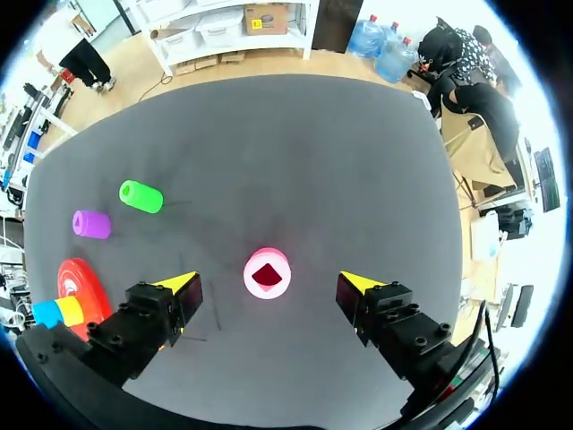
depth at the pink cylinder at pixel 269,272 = 0.130m.
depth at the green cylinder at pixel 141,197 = 0.157m.
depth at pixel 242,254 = 0.189m.
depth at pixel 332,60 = 1.076m.
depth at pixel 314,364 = 0.167m.
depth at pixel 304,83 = 0.226m.
